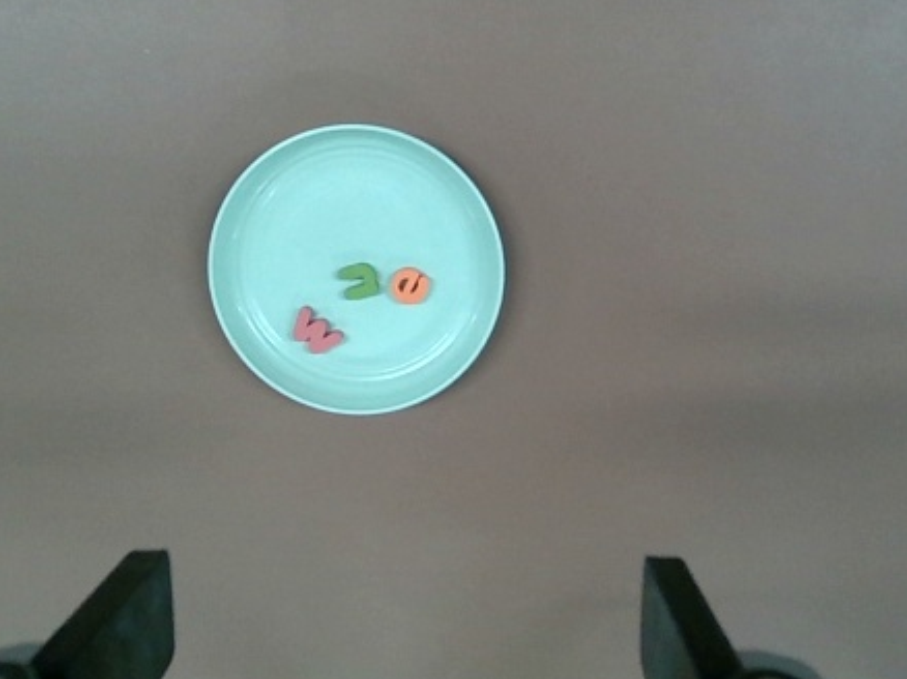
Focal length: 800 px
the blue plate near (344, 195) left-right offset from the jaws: 6.8 centimetres left
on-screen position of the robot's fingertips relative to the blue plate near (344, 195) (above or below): below
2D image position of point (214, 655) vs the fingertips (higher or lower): lower
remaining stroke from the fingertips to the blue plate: 39.1 centimetres
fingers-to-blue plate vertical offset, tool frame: 7.4 centimetres up
